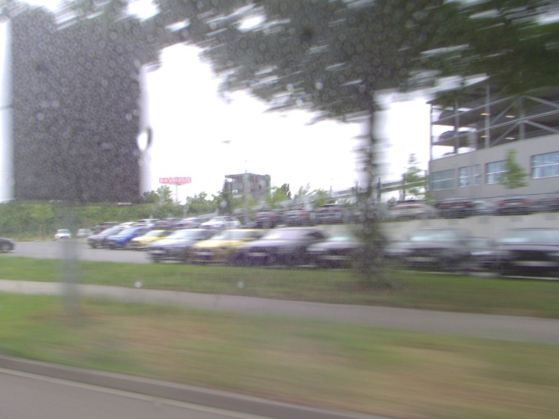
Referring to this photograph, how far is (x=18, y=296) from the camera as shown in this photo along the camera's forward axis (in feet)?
32.1

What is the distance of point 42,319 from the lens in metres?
6.94

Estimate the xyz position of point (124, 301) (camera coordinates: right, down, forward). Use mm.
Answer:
(-3151, 1780, 8887)

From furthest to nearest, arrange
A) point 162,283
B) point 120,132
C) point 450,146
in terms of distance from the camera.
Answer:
1. point 450,146
2. point 162,283
3. point 120,132

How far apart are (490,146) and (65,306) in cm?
7405

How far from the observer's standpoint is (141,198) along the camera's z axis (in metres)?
8.02

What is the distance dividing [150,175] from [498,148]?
7126 cm

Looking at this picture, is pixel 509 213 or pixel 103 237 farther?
pixel 103 237

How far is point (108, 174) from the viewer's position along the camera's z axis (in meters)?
7.57

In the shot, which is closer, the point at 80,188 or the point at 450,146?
the point at 80,188

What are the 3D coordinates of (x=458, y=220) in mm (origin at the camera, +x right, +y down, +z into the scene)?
(9870, 652, 27041)

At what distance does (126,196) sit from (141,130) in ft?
3.94

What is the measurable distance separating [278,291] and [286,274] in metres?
1.78

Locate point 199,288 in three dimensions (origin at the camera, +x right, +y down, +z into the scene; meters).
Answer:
(-2.02, 1.90, 11.21)

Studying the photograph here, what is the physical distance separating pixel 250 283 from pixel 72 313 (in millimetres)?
5215

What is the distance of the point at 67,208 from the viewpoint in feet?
25.0

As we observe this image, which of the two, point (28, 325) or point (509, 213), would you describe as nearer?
point (28, 325)

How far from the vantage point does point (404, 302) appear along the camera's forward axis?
8.84 m

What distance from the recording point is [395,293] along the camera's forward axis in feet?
31.4

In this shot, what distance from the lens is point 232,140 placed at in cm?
1515

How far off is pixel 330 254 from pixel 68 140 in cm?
904

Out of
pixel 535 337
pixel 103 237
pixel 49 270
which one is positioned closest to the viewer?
pixel 535 337

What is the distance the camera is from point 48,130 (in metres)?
6.85
